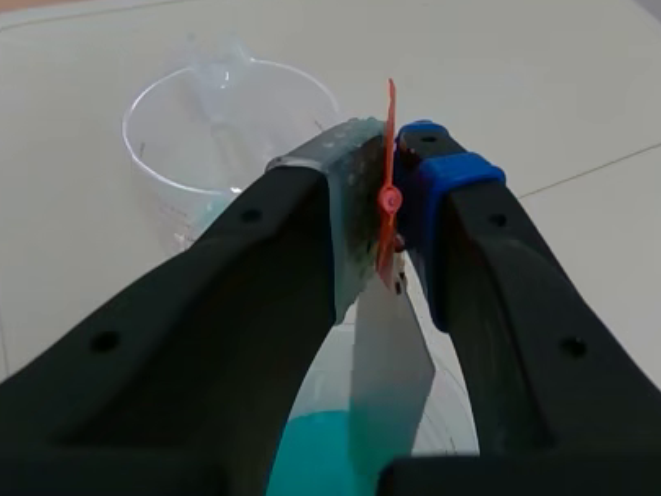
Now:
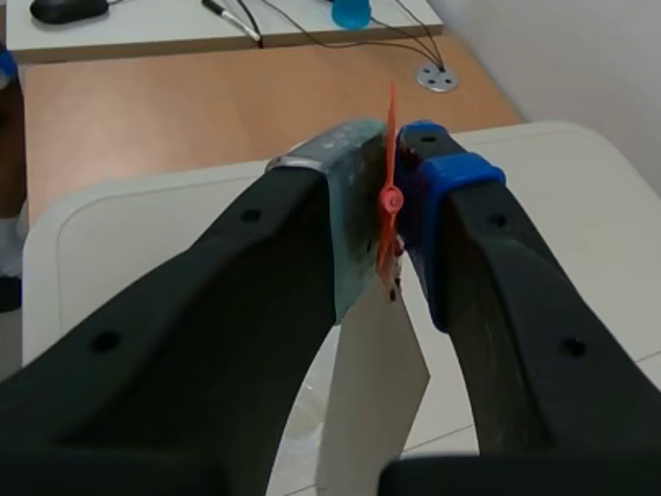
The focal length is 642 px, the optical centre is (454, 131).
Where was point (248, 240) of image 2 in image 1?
on the gripper
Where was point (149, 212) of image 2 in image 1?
[69, 39]
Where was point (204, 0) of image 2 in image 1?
out of view
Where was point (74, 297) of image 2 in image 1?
out of view
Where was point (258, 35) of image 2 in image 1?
out of view
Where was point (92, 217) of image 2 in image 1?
[1, 45]
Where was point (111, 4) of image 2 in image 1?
out of view
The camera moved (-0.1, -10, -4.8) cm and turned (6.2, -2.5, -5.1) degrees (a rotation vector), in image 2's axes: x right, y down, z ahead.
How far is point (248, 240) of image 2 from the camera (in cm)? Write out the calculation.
Same point in image 1: it moves with the camera, so can't triangulate
Estimated depth ≈ 8.2 cm
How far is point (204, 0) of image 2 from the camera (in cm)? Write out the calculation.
Same point in image 1: out of view, so can't triangulate
Estimated depth ≈ 107.6 cm
